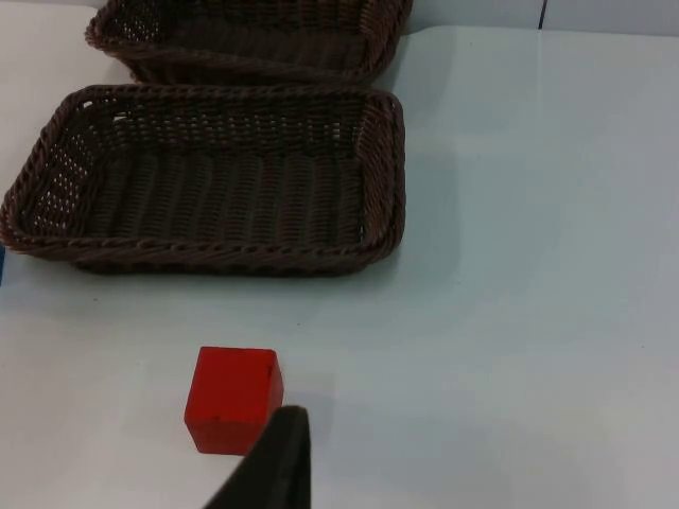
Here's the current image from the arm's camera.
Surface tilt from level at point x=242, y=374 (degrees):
2
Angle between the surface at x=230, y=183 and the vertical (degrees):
89
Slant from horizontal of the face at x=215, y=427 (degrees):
90
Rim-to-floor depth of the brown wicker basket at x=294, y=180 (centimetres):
5
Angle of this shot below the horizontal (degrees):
48
